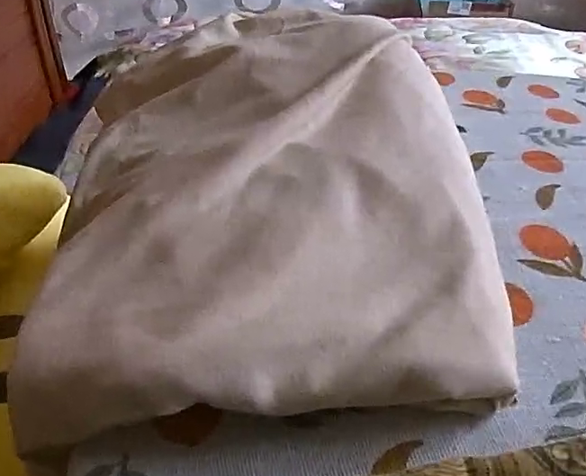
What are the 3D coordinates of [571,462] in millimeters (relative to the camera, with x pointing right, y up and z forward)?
(63, -49, 108)

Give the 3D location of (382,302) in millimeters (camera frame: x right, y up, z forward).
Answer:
(23, -17, 144)

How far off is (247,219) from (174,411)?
6.0 cm

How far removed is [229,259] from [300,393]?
4.3 cm

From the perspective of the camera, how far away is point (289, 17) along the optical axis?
28.7cm

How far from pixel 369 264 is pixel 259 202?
0.126ft

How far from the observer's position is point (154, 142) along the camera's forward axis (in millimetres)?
220

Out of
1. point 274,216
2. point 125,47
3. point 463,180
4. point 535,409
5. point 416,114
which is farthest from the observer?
point 125,47

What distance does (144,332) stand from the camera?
134mm

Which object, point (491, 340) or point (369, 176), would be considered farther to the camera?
point (369, 176)

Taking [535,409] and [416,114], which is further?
[416,114]

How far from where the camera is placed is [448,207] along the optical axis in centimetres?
17.3

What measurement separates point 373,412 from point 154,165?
0.120 m

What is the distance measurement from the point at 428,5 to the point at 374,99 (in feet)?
5.614

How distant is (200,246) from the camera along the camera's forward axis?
0.156 meters

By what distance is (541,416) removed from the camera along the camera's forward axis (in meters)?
0.131

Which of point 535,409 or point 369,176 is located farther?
point 369,176

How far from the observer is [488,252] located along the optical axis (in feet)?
0.531

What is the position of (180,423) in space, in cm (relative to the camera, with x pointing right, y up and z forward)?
(-3.0, -4.7, 13.8)

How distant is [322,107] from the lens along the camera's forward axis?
210 mm

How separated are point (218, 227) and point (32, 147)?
0.817 m

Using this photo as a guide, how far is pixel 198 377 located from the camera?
0.407 feet

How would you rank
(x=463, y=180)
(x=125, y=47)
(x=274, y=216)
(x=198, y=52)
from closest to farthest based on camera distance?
(x=274, y=216) < (x=463, y=180) < (x=198, y=52) < (x=125, y=47)
